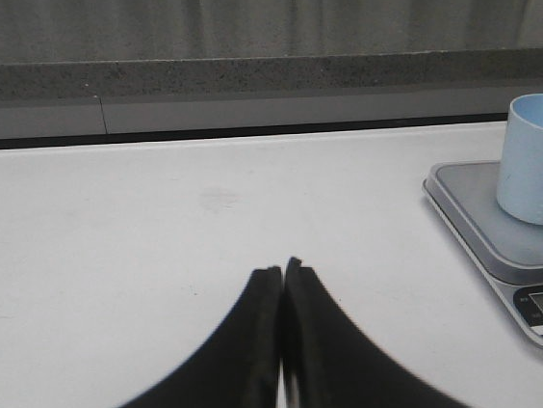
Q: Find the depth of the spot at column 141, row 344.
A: about 0.318 m
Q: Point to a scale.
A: column 511, row 239
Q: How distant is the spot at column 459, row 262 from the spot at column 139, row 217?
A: about 0.280 m
